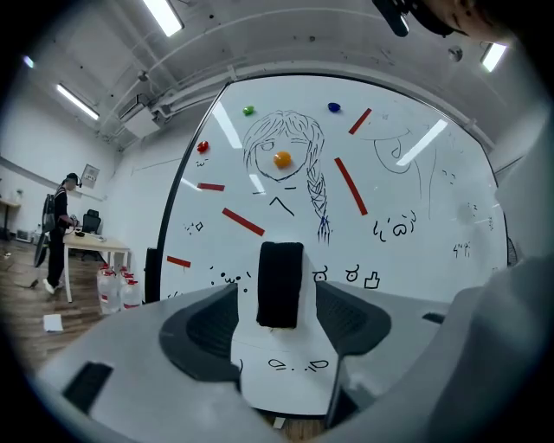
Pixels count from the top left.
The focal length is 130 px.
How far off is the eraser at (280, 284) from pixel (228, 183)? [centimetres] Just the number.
18.2
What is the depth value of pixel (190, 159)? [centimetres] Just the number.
24.8
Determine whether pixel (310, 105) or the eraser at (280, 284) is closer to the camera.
eraser at (280, 284)
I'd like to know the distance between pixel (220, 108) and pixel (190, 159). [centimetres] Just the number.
18.0
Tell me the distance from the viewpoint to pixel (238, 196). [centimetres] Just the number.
21.0
